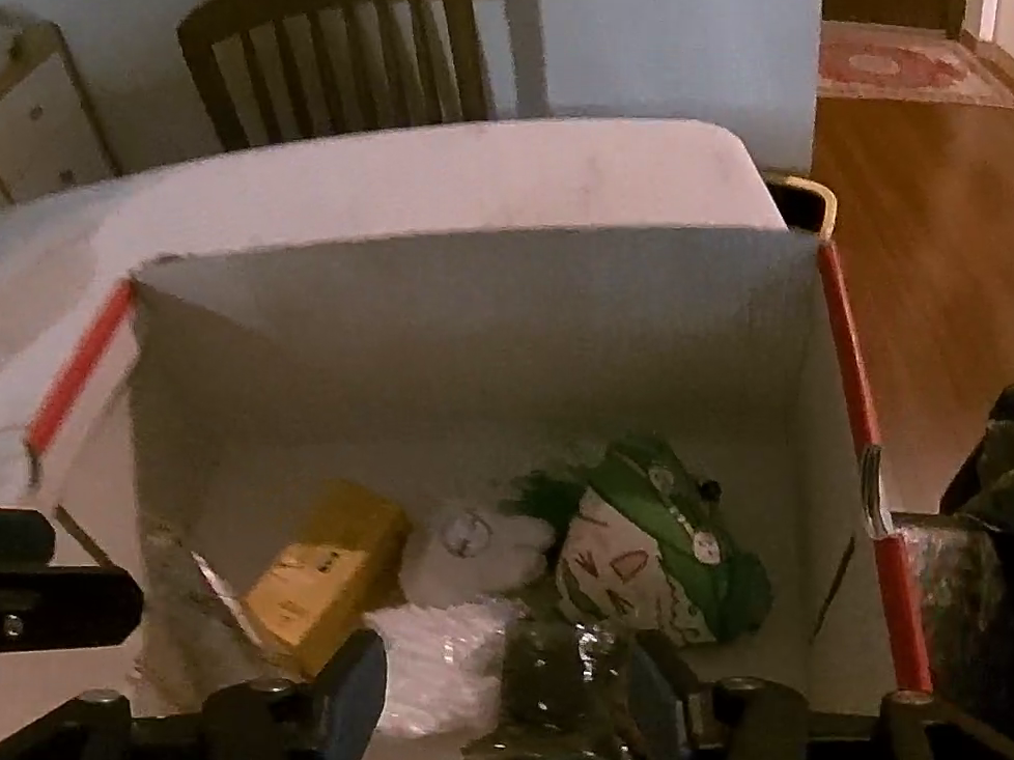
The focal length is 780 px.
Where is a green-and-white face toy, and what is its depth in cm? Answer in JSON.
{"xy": [660, 570], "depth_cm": 25.0}
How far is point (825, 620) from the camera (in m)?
0.232
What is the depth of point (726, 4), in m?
1.039
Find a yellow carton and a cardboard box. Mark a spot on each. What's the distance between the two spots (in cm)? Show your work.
Yellow carton: at (329, 575), depth ≈ 27.6 cm
Cardboard box: at (474, 353), depth ≈ 30.6 cm
Gap in the image plane ≈ 9.9 cm
Depth gap = 30.6 - 27.6 = 3.0 cm
Total distance = √(gap in the image plane² + depth gap²) = √(9.9² + 3.0²) = 10.3 cm
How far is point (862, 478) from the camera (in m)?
0.191
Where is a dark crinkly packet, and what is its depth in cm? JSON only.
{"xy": [567, 684], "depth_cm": 23.8}
